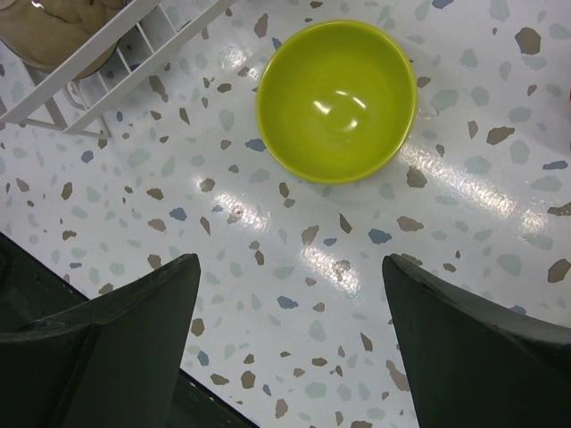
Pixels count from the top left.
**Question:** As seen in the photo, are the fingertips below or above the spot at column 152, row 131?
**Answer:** In the photo, the fingertips are below the spot at column 152, row 131.

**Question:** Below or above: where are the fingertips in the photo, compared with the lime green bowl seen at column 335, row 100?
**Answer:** The fingertips appear below the lime green bowl seen at column 335, row 100 in the photo.

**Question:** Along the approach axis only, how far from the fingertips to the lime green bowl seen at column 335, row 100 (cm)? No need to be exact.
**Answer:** 17 cm from the fingertips.

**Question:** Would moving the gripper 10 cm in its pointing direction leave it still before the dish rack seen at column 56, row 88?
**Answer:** yes

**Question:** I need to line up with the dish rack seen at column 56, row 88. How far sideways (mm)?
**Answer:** Around 166 mm to the left.

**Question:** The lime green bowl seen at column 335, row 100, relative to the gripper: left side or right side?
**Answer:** Right for the lime green bowl seen at column 335, row 100.

